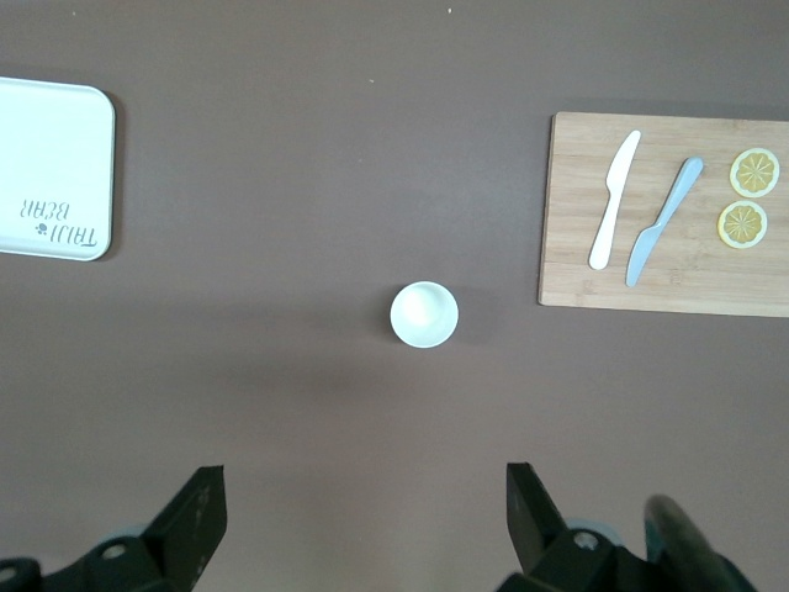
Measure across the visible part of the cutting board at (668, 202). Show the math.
Physical size ≈ 24.0 cm
Endpoints: (663, 310), (672, 118)
Apparent size = sqrt((672 - 663)^2 + (310 - 118)^2) = 192 px
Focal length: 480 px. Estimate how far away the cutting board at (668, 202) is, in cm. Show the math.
Depth = focal length * physical size / apparent size = 480 * 24.0 / 192 = 60.0 cm
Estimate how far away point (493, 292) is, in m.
0.621
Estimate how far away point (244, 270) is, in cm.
62.6
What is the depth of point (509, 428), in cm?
63.8
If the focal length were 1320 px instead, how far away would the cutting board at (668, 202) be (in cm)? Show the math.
Depth = focal length * physical size / apparent size = 1320 * 24.0 / 192 = 165.0 cm
